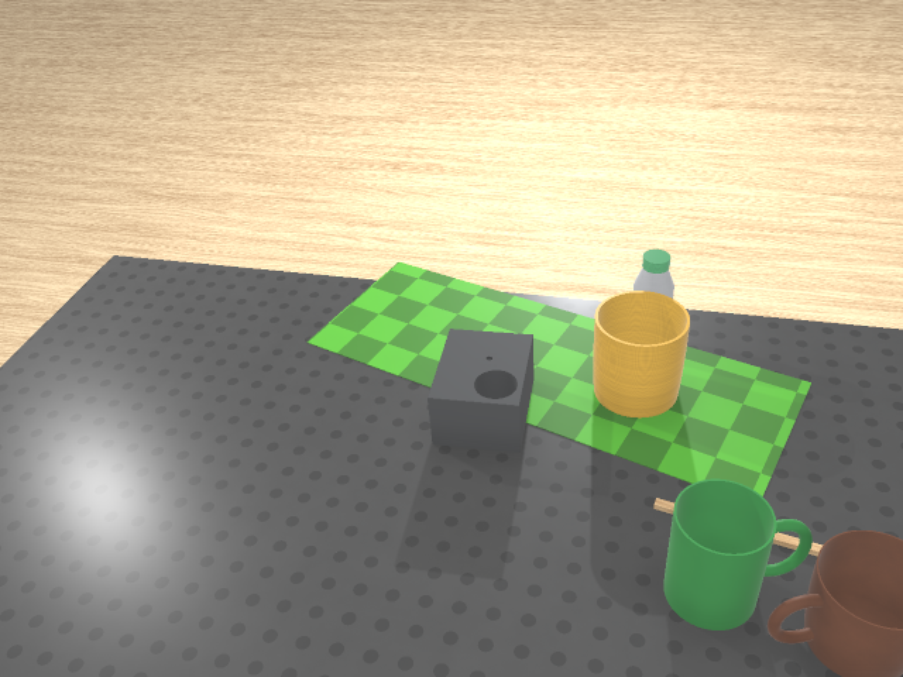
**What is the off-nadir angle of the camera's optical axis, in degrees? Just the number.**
52

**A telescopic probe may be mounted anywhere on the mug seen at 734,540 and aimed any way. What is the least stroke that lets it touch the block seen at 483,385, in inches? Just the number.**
7.7

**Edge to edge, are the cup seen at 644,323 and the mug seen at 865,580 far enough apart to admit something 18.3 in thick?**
No.

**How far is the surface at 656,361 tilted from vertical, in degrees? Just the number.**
0

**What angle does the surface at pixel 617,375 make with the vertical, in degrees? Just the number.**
1

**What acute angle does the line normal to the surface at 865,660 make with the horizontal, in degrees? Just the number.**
4

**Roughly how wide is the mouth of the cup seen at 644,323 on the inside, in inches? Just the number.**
3.6

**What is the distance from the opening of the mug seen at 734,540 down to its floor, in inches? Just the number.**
3.9

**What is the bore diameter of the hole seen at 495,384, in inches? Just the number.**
1.8

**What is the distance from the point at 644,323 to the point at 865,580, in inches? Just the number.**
13.8

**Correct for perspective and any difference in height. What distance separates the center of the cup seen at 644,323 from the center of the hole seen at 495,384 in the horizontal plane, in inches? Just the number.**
6.6

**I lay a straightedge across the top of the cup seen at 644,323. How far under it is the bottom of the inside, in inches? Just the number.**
3.7

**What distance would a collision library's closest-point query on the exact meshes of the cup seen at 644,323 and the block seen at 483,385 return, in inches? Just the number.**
2.6

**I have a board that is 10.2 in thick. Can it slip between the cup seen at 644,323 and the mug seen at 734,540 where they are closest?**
No.

